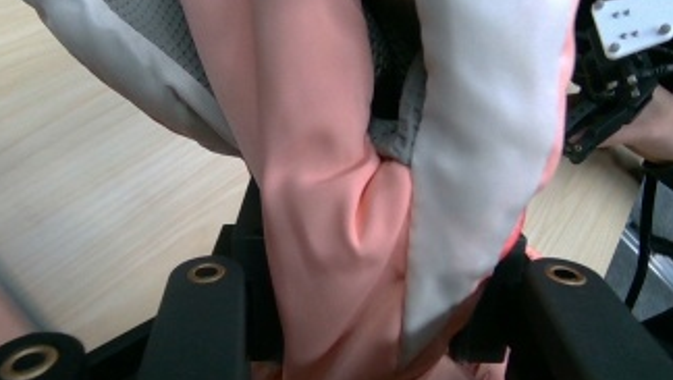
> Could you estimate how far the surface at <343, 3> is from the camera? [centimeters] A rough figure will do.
It's 6 centimeters away.
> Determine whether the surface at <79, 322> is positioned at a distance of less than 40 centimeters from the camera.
yes
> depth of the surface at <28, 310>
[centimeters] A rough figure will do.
That's 23 centimeters.
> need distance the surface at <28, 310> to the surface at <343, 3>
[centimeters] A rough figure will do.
Close to 25 centimeters.
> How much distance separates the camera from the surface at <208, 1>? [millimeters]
I'd estimate 67 millimeters.
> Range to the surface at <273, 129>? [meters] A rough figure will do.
That's 0.07 meters.
